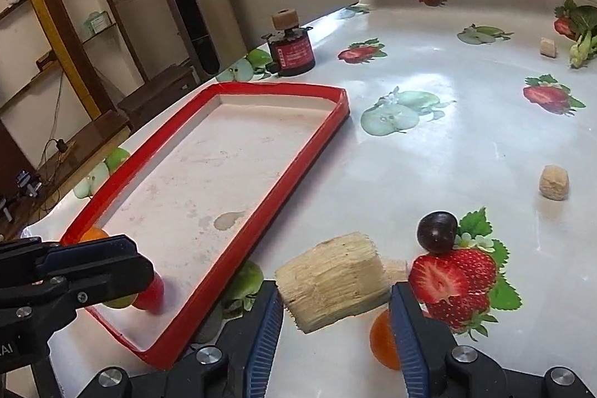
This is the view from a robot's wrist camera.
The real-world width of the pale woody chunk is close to 3.7 centimeters.
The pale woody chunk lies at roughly 11.4 centimeters from the camera.
